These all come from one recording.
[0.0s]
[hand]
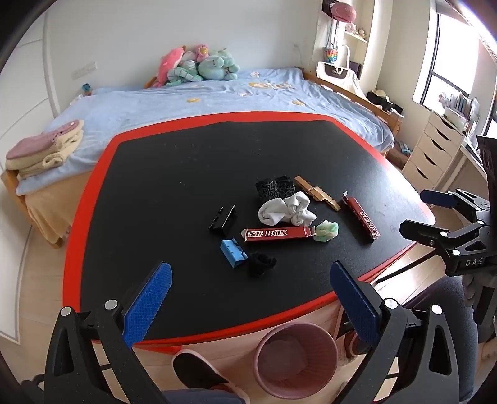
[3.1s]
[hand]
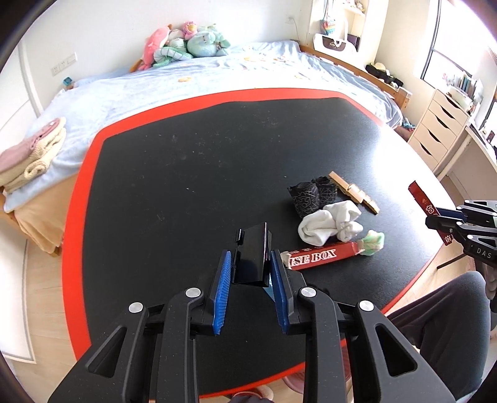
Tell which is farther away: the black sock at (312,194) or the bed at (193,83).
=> bed
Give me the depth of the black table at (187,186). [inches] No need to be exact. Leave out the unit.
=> 9
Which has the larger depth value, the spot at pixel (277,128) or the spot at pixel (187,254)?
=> spot at pixel (277,128)
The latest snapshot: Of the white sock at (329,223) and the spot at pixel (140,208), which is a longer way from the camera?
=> spot at pixel (140,208)
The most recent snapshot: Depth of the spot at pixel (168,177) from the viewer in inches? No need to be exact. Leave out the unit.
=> 10
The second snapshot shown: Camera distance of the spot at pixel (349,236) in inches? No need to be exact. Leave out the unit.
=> 7
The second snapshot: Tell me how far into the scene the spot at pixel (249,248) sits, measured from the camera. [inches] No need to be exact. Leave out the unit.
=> 5
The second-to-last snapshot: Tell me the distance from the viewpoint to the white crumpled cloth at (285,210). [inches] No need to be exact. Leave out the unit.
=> 9
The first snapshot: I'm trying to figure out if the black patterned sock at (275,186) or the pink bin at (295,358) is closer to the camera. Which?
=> black patterned sock
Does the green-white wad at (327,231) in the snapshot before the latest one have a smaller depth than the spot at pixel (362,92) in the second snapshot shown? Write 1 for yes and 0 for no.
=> 1
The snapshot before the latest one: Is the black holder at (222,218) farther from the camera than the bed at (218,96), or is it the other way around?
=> bed
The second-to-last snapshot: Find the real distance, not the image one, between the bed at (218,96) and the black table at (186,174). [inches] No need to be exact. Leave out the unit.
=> 28
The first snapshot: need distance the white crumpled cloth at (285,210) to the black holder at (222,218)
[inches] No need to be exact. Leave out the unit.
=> 3
